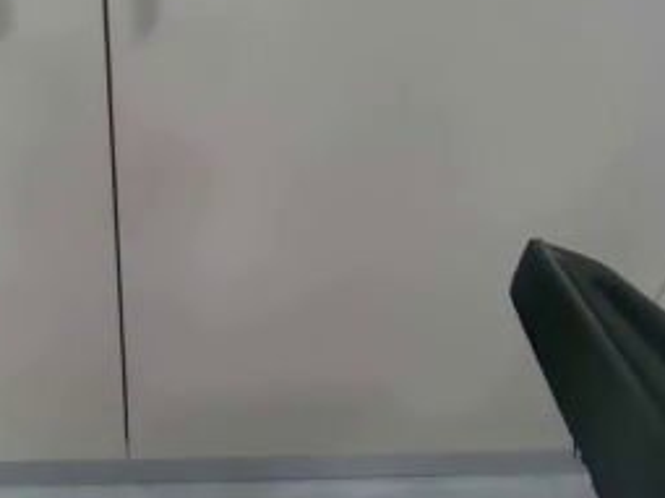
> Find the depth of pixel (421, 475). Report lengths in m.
Maybe 0.883 m.
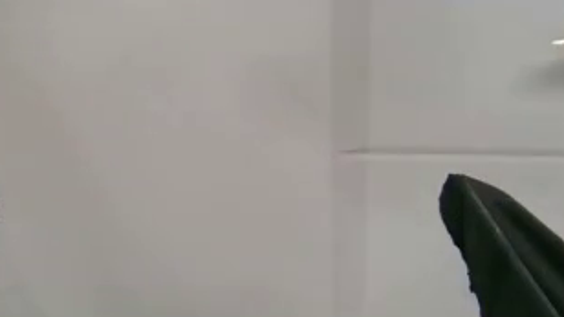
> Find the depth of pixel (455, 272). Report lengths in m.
Maybe 0.586 m.
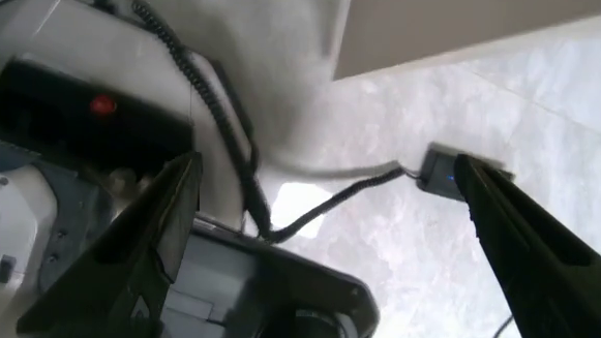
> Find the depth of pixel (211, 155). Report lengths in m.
Maybe 0.509 m.
